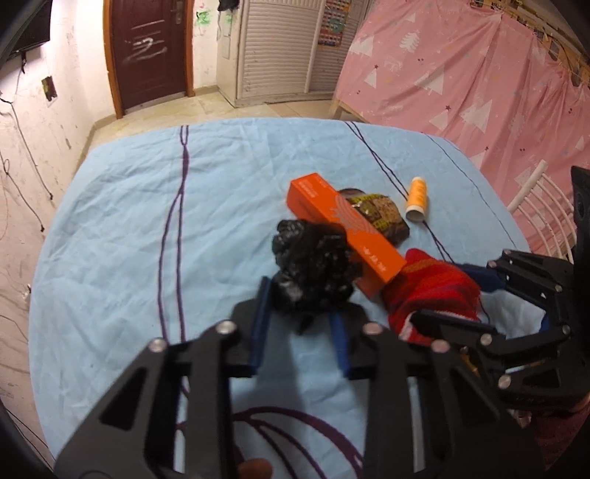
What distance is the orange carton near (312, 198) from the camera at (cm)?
That's 14.5 cm.

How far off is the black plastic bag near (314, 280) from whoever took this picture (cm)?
10.1 cm, roughly.

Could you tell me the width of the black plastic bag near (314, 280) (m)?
0.041 m or so.

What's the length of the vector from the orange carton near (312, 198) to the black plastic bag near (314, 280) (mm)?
I get 62 mm.

